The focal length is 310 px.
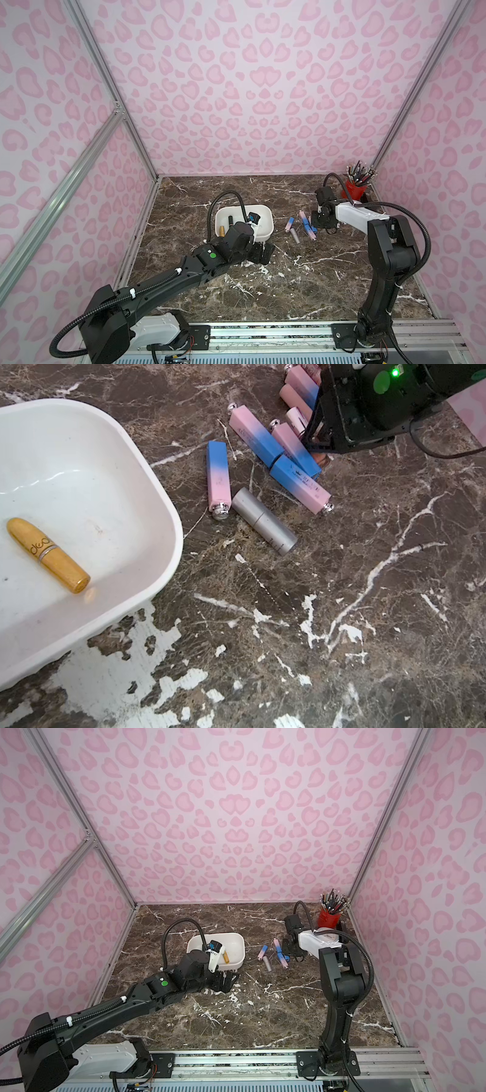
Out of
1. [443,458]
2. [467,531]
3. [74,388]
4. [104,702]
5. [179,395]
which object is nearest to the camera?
[104,702]

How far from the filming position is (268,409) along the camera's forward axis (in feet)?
1.32

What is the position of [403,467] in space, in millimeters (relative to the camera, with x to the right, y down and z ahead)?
(219, -99, 431)

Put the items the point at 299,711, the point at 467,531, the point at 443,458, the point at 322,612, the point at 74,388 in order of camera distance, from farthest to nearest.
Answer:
the point at 443,458 > the point at 467,531 > the point at 74,388 > the point at 322,612 > the point at 299,711

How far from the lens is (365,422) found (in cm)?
27.8

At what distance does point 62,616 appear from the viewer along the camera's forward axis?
0.776 ft

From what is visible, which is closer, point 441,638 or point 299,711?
point 299,711

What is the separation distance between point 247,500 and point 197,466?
2.73 inches

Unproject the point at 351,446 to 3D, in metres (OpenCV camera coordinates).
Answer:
(0.094, -0.080, 0.275)

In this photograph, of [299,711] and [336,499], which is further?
[336,499]

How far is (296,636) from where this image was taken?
0.943 feet

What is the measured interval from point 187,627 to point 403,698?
219 mm

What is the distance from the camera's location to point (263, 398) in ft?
1.34

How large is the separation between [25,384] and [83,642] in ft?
0.83

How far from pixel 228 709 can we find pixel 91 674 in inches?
4.30

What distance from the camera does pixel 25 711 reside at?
209 millimetres

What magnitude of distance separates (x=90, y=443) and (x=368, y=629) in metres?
0.31

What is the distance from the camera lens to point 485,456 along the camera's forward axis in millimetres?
499

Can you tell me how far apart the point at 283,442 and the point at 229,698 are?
25.9 centimetres

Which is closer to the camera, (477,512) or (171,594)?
(171,594)

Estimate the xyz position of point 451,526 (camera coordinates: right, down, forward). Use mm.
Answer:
(275, -23, 410)

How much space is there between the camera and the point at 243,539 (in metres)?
0.32

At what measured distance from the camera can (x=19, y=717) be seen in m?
0.21
